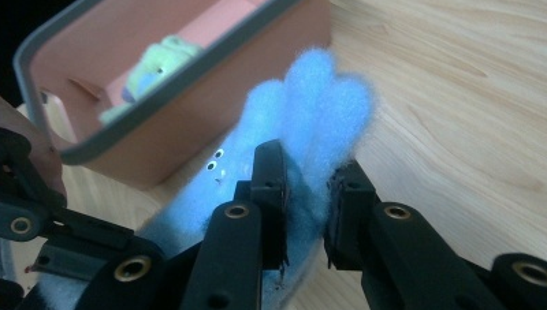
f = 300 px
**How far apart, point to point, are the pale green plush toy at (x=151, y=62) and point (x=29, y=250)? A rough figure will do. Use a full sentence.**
The segment joining the pale green plush toy at (x=151, y=62) and point (x=29, y=250) has a length of 0.21 meters.

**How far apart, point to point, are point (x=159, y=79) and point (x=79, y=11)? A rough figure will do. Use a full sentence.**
The segment joining point (x=159, y=79) and point (x=79, y=11) has a length of 0.13 meters.

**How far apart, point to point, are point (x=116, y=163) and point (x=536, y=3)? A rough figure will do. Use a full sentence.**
The segment joining point (x=116, y=163) and point (x=536, y=3) has a length of 0.37 meters.

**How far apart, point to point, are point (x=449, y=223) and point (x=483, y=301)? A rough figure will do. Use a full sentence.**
The segment joining point (x=449, y=223) and point (x=483, y=301) has a length of 0.17 meters.

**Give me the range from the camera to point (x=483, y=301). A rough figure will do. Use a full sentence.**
The distance between the lens and point (x=483, y=301) is 0.05 meters.

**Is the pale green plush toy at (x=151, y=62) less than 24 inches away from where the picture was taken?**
yes

